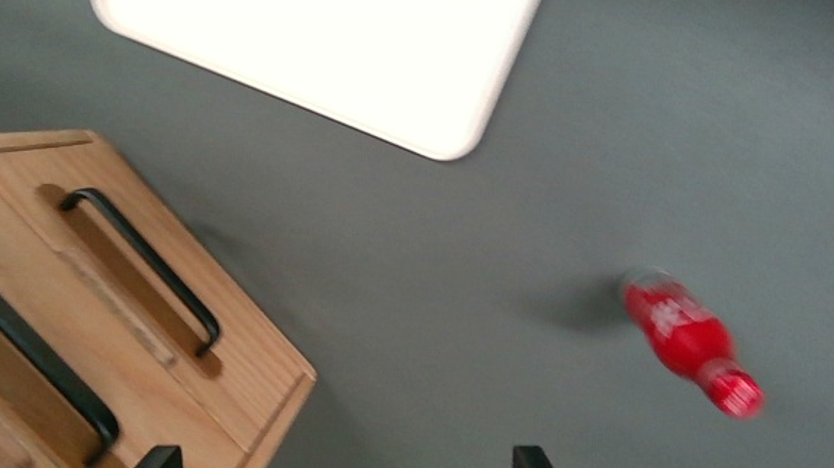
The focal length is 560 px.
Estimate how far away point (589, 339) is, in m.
0.546
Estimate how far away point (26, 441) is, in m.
0.312
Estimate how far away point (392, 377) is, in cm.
59.4
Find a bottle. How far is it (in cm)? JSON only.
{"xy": [686, 336], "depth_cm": 40.3}
